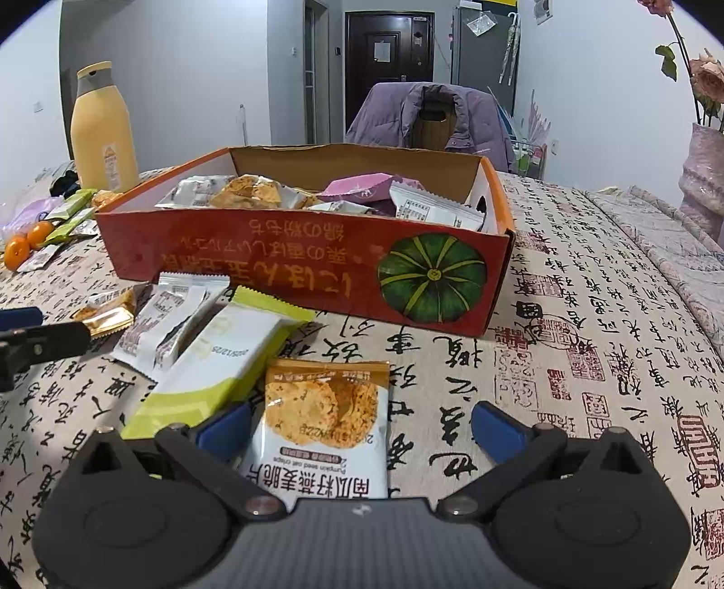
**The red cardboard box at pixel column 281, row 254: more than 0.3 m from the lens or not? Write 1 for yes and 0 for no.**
0

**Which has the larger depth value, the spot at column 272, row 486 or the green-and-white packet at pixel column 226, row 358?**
The green-and-white packet at pixel column 226, row 358.

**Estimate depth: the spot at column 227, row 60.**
Roughly 1.952 m.

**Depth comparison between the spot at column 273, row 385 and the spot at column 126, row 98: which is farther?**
The spot at column 126, row 98.

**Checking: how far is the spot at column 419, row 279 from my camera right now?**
Roughly 0.183 m.

